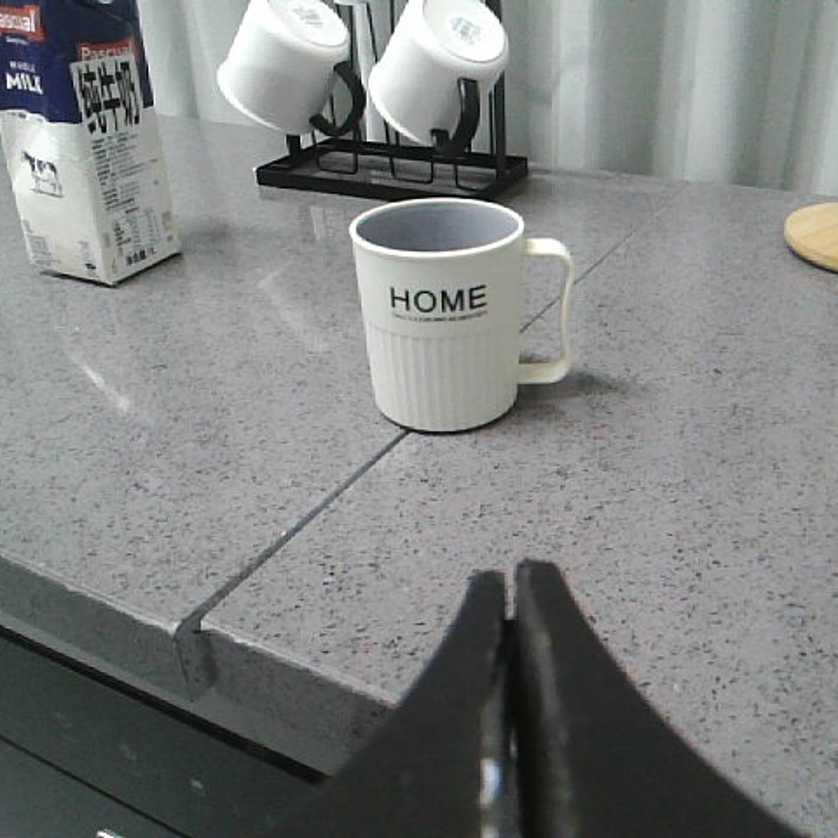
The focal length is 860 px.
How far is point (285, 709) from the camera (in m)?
0.318
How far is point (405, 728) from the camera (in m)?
0.075
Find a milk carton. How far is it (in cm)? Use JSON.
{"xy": [61, 60], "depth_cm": 51.7}
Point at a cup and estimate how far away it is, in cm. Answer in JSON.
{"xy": [439, 261], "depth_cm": 37.5}
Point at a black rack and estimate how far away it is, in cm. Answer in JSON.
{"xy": [391, 170], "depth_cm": 81.1}
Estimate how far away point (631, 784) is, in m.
0.066
